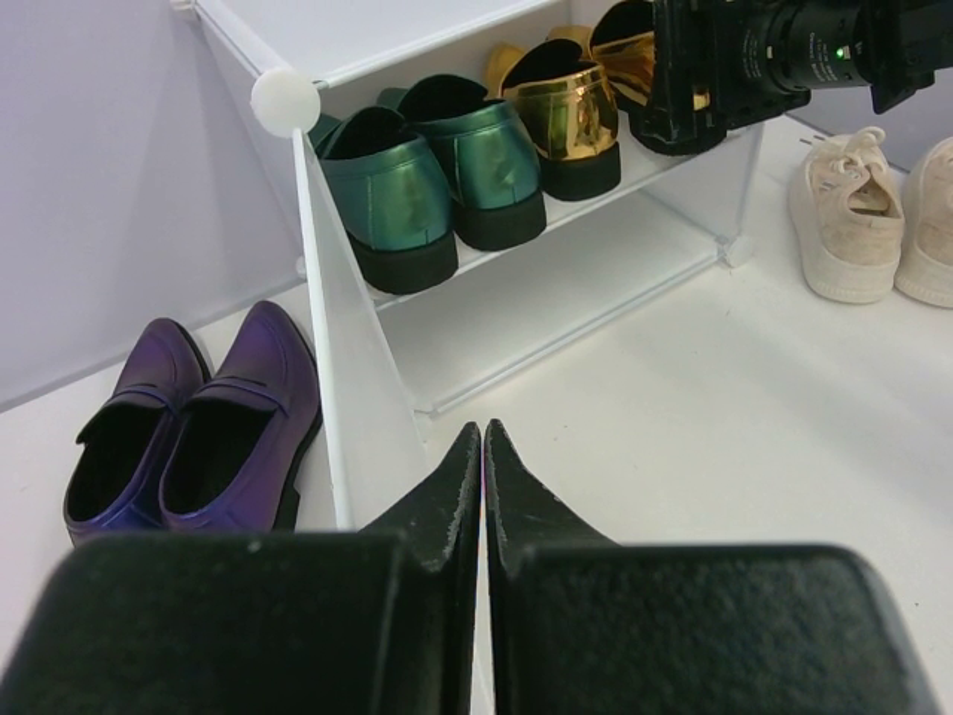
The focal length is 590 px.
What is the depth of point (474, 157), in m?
0.429
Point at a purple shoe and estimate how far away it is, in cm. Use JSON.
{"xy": [253, 420], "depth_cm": 49.7}
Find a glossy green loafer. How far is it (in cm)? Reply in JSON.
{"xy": [478, 137], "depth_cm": 42.3}
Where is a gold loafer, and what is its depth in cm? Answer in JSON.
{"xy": [557, 90], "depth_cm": 46.3}
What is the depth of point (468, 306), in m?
0.642
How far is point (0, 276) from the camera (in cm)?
57.9
